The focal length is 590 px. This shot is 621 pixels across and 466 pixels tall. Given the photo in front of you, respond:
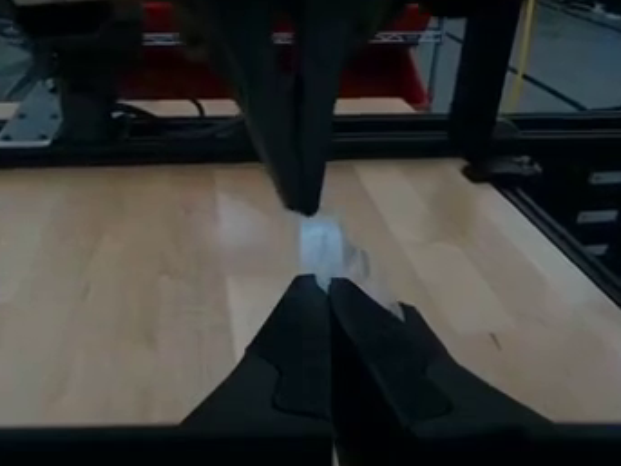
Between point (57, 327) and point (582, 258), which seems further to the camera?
point (582, 258)

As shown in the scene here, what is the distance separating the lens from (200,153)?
53.0 cm

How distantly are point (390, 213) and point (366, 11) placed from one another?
0.31 m

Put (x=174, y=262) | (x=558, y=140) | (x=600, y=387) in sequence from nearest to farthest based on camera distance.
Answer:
(x=600, y=387) → (x=174, y=262) → (x=558, y=140)

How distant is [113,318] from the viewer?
344mm

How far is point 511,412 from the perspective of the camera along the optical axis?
0.06 meters

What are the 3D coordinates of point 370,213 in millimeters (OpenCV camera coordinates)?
(47, -16, 476)

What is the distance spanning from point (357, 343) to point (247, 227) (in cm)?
36.9

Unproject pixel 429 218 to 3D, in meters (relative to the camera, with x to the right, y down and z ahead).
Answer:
(0.094, -0.012, 0.473)

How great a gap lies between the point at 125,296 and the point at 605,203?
509mm

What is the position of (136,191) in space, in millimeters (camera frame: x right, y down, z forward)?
(-145, -35, 481)

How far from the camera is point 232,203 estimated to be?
0.47 m

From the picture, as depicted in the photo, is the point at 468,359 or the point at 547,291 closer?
the point at 468,359

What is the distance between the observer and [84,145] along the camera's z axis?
0.51 metres

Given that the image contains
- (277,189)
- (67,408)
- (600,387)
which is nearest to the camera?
(277,189)

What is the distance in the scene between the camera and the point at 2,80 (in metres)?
2.95

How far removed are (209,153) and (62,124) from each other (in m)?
0.14

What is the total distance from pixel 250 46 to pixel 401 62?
195.4 cm

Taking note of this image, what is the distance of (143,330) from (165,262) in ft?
0.23

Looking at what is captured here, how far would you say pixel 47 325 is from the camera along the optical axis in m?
0.33

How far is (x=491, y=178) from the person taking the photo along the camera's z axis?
539 mm

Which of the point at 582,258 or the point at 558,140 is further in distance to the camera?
the point at 558,140

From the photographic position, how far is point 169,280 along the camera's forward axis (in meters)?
0.38
